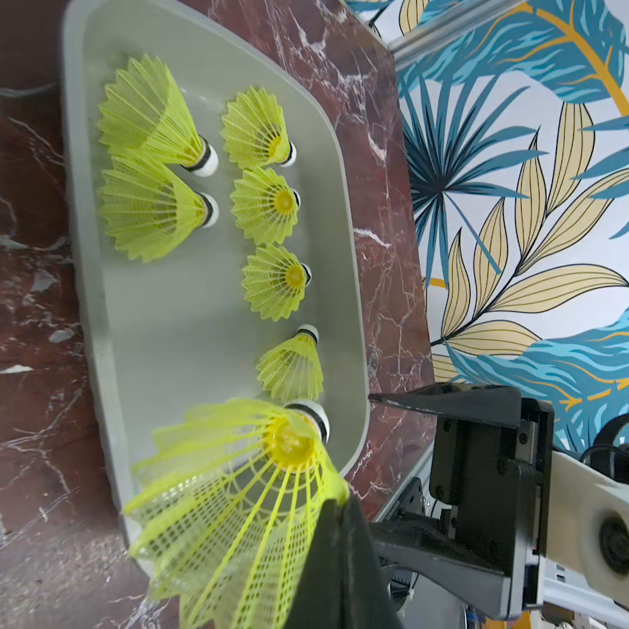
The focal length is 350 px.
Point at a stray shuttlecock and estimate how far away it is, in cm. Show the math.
Pixel: (153, 210)
Edge pixels: (104, 182), (185, 238)
Apparent size = sqrt((185 - 104)^2 + (238 - 182)^2) = 98 px
Real size ≈ 6.3 cm
Distance from the camera = focal length * real size / apparent size = 350 * 6.3 / 98 = 22.5 cm
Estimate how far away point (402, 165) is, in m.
0.688
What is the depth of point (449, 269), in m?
0.746
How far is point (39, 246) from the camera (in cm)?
21.1
